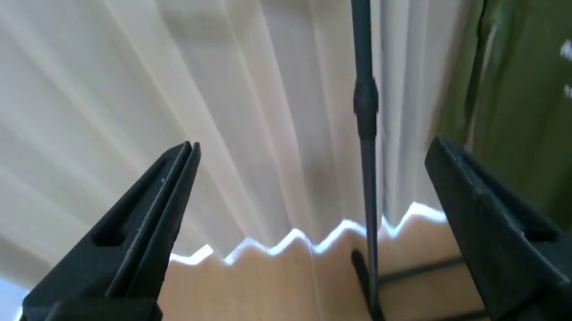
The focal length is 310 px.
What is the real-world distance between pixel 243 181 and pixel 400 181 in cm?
47.7

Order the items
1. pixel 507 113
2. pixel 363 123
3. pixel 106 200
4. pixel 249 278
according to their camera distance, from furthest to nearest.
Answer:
pixel 249 278
pixel 106 200
pixel 507 113
pixel 363 123

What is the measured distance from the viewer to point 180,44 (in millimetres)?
577

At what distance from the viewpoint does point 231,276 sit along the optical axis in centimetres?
118.0

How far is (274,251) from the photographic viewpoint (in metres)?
1.201

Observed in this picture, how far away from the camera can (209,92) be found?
0.663 m

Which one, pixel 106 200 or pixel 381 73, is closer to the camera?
pixel 381 73

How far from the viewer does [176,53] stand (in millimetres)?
588

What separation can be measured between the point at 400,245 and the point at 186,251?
789mm

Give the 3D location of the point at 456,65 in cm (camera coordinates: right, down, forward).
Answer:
(37.3, -20.9, 67.8)

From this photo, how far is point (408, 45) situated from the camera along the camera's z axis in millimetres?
633

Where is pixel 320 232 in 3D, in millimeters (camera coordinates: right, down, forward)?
(121, 258, 1127)

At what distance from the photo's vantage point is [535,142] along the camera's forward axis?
1.712ft

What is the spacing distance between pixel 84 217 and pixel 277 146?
0.661 metres

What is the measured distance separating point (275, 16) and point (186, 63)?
0.192 m

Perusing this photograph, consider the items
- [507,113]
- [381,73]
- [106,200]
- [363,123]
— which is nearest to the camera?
[363,123]

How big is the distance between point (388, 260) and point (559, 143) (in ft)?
2.336

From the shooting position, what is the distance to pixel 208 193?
3.154 ft

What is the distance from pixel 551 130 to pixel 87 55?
0.829 m

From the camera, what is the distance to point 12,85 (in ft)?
2.092

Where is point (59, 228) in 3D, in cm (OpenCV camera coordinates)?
(-74.3, 22.3, 101.2)

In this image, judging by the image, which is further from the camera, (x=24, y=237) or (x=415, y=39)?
(x=24, y=237)
